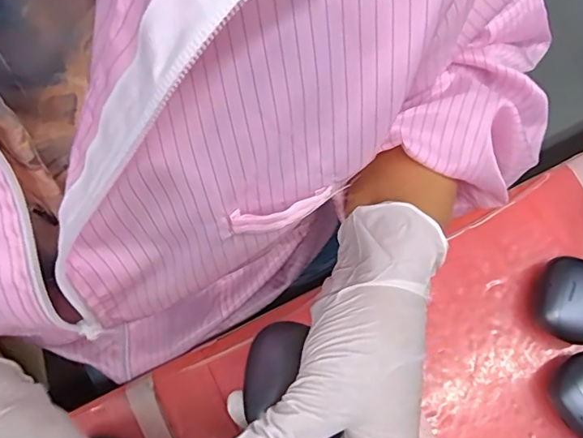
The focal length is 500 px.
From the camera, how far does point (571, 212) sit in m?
0.371

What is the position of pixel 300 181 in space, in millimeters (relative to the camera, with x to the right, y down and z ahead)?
(4, -15, 200)

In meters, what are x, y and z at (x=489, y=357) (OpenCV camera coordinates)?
(0.139, 0.097, 0.336)

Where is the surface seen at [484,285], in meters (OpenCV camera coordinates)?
(0.142, 0.049, 0.355)

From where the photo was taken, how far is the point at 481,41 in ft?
0.906

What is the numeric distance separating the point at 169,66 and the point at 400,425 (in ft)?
0.522

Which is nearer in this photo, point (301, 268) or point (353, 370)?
point (353, 370)

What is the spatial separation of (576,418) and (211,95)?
0.297m

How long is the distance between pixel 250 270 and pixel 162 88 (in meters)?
0.254

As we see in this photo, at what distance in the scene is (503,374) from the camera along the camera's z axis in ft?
1.086

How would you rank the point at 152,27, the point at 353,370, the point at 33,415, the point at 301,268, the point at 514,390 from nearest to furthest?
the point at 152,27 < the point at 353,370 < the point at 33,415 < the point at 514,390 < the point at 301,268

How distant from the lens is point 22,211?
19.7 cm

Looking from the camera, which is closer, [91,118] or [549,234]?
[91,118]

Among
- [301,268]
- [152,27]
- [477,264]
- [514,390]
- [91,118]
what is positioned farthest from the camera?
[301,268]

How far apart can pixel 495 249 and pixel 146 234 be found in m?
0.263

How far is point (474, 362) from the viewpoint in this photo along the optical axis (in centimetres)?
33.5

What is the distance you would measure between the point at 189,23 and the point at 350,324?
0.421ft

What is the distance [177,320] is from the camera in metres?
0.378

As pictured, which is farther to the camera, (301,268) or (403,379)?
(301,268)

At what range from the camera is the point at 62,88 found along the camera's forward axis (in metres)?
0.188

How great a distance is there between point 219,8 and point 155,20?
17mm

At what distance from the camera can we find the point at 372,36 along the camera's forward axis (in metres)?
0.163

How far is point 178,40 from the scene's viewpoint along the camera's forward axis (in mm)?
126
